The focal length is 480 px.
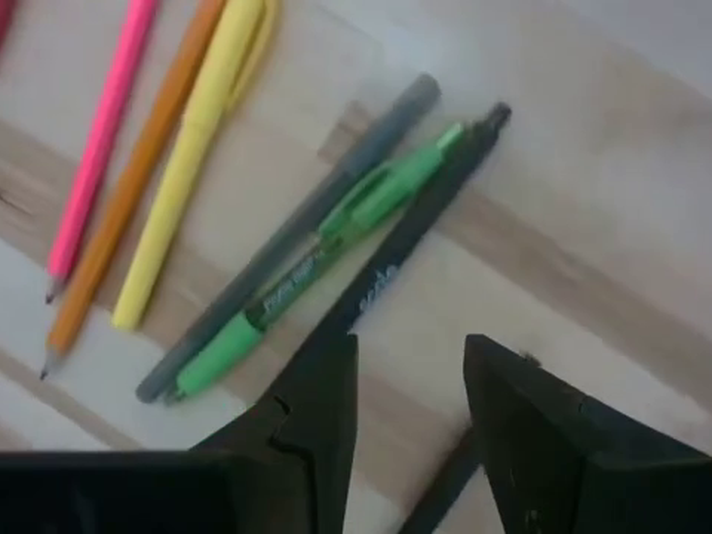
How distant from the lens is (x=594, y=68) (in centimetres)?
16.0

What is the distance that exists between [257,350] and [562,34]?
5.99 inches

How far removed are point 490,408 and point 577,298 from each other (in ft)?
0.308

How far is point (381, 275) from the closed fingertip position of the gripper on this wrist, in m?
0.058

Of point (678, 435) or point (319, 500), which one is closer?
point (319, 500)

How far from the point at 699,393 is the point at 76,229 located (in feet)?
0.749

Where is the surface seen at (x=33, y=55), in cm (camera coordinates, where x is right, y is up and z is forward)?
(-11.8, 7.7, 17.7)

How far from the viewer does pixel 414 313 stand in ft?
0.556

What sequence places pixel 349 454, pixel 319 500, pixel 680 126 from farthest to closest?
pixel 680 126 > pixel 349 454 > pixel 319 500

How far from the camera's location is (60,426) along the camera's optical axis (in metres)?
0.184

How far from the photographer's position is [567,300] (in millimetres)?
165

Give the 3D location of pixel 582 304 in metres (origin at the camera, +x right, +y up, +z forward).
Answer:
(0.078, -0.013, 0.164)

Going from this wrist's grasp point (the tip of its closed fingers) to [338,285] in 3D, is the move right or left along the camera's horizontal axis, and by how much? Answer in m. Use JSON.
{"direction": "left", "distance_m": 0.019}

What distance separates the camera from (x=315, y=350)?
16.8 cm

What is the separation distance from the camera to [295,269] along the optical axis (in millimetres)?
167

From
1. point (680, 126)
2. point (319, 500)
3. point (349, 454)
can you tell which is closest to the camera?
point (319, 500)

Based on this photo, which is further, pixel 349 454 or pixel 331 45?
pixel 331 45

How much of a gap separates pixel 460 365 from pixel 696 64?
0.421 feet

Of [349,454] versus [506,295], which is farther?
[506,295]

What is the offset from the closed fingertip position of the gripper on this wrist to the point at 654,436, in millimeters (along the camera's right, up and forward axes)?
(26, -3, -47)

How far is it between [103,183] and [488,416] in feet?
0.519

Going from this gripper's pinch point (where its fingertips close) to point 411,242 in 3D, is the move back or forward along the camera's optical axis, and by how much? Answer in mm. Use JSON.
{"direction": "forward", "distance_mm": 55}

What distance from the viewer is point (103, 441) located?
0.598 feet

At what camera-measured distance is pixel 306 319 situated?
17.3 centimetres

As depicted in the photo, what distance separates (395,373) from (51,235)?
0.449 ft

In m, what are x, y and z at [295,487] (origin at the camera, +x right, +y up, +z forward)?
(-0.006, -0.024, 0.052)

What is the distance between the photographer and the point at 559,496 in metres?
0.064
